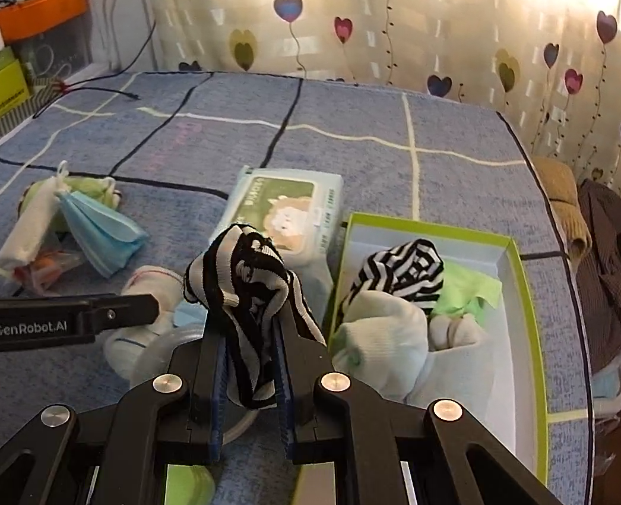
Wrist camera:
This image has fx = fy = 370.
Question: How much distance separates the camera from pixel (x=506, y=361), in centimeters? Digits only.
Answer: 25

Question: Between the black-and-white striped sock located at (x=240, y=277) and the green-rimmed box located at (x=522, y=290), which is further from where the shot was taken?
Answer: green-rimmed box

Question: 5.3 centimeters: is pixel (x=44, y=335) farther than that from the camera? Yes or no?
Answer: yes

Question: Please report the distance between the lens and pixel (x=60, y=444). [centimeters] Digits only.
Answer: 5

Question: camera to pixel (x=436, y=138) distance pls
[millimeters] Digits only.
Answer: 453

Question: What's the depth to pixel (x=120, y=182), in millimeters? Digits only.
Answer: 356

